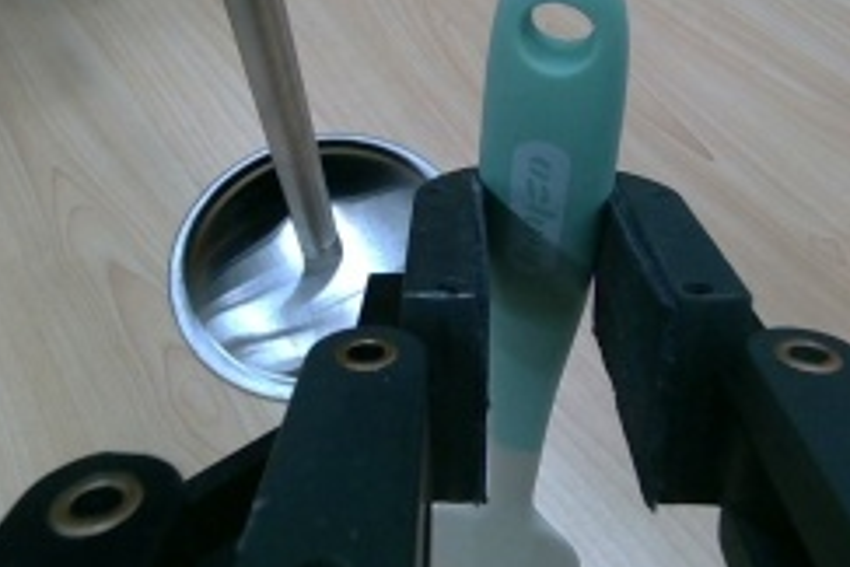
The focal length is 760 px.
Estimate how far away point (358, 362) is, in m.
0.070
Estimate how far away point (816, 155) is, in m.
0.406
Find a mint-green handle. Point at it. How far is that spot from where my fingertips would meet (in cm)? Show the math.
Where the fingertips would meet: at (533, 243), depth ≈ 11.2 cm
Mint-green handle: at (554, 78), depth ≈ 8.9 cm
Forward = object depth − fingertip depth = 8.9 − 11.2 = -2.3 cm
Right of the fingertips ≈ 0.1 cm
Down from the fingertips ≈ -2.1 cm
Straight-line distance = √(forward² + right² + down²) = √((-2.3)² + 0.1² + (-2.1)²) = 3.1 cm
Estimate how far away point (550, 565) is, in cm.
18.6
